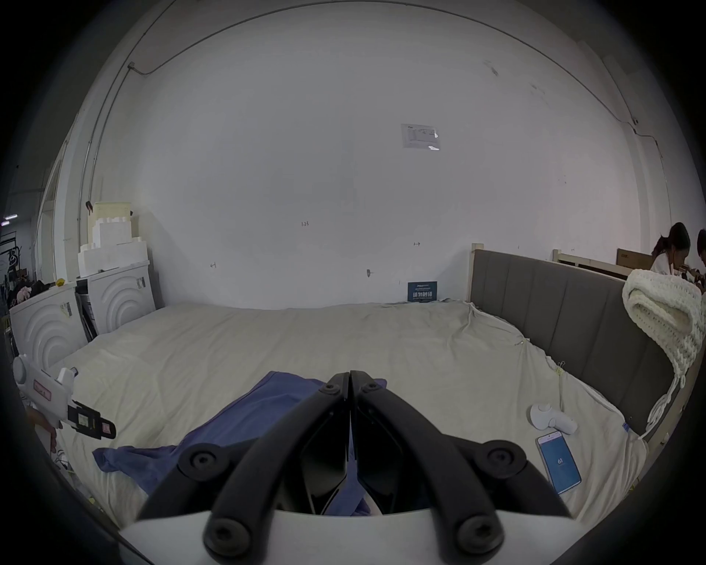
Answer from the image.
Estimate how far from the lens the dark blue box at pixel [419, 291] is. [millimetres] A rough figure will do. About 1169 mm
